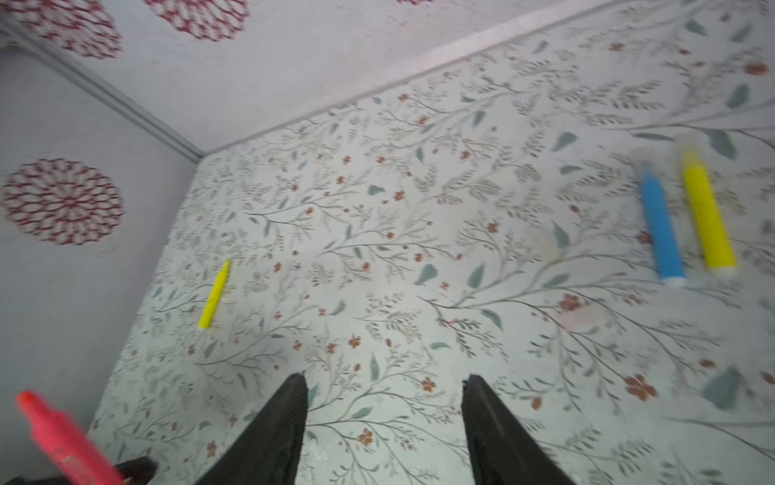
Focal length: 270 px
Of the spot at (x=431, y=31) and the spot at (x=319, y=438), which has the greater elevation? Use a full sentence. Of the spot at (x=431, y=31) and the spot at (x=319, y=438), the spot at (x=431, y=31) is higher.
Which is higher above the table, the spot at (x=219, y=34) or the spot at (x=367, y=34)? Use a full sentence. Of the spot at (x=219, y=34) and the spot at (x=367, y=34), the spot at (x=219, y=34) is higher.
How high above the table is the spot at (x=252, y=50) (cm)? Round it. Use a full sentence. The spot at (x=252, y=50) is 14 cm above the table.
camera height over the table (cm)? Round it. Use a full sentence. The camera is 32 cm above the table.
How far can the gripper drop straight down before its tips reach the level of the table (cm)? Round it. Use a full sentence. The tool tip's height over the table is 22 cm.
